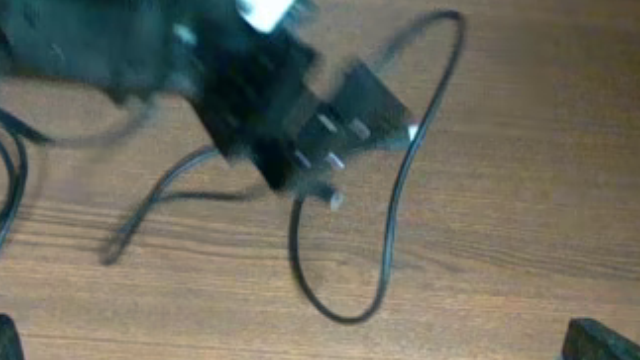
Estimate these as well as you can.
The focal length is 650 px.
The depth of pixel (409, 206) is 22.5 inches.
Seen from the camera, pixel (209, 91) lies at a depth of 10.4 inches.
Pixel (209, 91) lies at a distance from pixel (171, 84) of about 0.8 inches.
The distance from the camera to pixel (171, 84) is 9.7 inches.
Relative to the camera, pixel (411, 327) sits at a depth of 20.9 inches.
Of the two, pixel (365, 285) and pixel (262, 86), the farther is pixel (365, 285).
